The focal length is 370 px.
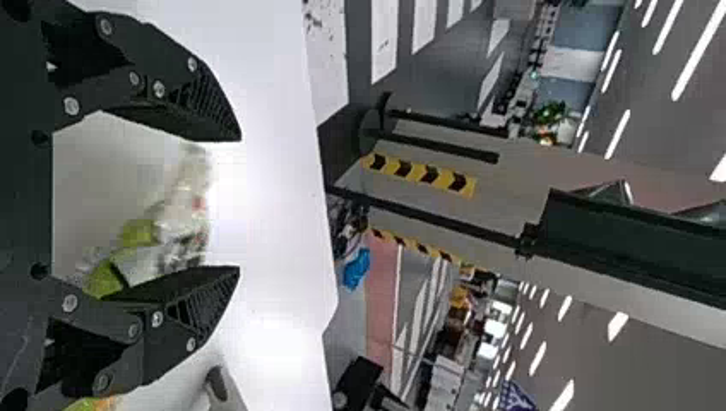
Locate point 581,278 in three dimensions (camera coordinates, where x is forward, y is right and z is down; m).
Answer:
(2.354, 1.392, 0.477)

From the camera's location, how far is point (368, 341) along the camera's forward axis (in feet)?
13.827

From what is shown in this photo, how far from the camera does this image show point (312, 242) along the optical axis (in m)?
0.652

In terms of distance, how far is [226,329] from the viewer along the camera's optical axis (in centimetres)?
49.9

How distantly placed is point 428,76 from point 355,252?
1850 mm

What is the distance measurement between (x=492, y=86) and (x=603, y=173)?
5.701 m

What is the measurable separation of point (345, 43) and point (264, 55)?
1.733 metres

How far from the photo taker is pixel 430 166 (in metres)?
2.499

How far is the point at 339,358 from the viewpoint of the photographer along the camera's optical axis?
133.55 inches

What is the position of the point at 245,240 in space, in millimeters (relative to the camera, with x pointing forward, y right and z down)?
(484, -153, 48)

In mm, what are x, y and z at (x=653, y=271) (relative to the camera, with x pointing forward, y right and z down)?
(1377, 1086, 254)

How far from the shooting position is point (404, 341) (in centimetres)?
635.9

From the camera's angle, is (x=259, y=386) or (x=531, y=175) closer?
(x=259, y=386)

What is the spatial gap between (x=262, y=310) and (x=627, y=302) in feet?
8.335

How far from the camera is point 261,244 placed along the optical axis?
0.516m

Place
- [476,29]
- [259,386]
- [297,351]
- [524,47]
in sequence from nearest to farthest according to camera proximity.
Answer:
1. [259,386]
2. [297,351]
3. [476,29]
4. [524,47]

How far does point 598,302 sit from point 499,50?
5.957 meters

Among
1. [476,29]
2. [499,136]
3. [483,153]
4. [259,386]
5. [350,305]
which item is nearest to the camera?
[259,386]

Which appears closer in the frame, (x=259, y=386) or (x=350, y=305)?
(x=259, y=386)

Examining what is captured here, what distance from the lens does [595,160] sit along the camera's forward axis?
2607mm

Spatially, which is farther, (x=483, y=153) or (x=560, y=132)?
(x=560, y=132)

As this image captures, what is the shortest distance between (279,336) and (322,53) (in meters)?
1.547

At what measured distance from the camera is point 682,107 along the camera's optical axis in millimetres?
4725
